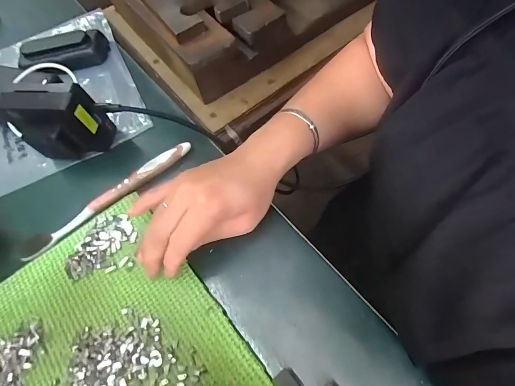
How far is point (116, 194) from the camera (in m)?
0.309
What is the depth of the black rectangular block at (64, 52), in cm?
40.9
